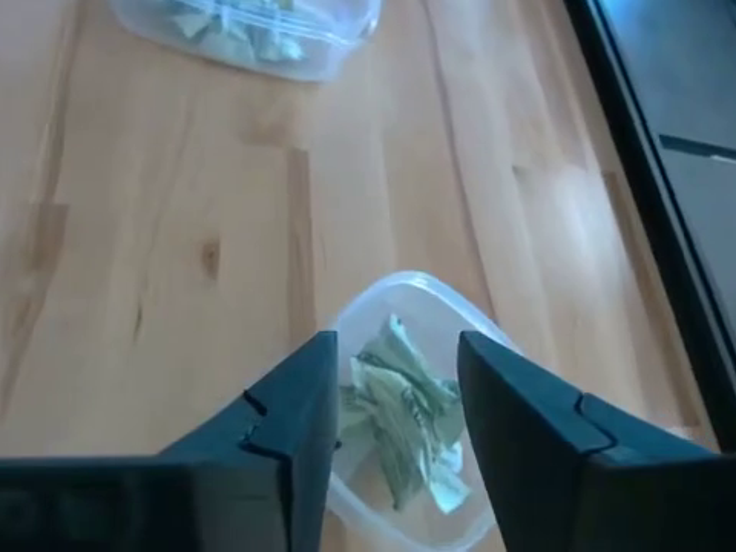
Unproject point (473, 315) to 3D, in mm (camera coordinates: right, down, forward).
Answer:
(40, 15, 192)

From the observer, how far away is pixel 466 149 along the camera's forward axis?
311mm

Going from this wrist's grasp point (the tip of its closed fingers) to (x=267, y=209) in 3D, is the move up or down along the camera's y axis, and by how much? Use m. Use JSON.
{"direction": "up", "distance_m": 0.051}

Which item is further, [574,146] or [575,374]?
[574,146]

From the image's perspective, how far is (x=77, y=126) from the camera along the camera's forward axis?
22.8 cm

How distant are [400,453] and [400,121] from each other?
19.6 centimetres

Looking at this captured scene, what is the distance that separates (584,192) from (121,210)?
279 mm

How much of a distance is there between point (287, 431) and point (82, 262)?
178mm

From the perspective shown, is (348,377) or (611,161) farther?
(611,161)

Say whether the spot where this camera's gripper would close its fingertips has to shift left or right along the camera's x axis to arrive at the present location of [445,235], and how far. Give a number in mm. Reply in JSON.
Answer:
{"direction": "right", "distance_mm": 34}

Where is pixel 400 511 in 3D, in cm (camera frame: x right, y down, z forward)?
(1.3, 9.0, 19.0)

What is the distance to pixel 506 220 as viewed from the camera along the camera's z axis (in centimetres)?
29.6

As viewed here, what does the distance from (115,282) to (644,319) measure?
288 millimetres

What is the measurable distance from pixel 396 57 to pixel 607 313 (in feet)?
0.681

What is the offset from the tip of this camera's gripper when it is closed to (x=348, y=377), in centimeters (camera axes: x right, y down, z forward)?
(-1.7, 2.2, 8.6)

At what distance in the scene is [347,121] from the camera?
0.287 meters

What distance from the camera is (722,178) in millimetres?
1893

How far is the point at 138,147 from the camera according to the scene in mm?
234

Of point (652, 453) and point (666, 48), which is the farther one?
point (666, 48)

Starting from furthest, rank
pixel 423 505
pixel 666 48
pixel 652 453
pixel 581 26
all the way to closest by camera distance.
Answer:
pixel 666 48 → pixel 581 26 → pixel 423 505 → pixel 652 453

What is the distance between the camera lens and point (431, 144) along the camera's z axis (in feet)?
0.992

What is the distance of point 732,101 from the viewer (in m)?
2.187

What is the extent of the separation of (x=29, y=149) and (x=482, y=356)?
0.221m

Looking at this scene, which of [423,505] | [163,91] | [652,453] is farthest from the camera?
[163,91]

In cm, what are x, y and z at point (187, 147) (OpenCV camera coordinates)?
(-8.9, -6.3, 24.3)

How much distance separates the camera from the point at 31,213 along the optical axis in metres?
0.205

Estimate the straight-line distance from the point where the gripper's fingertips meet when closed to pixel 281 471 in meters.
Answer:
0.057
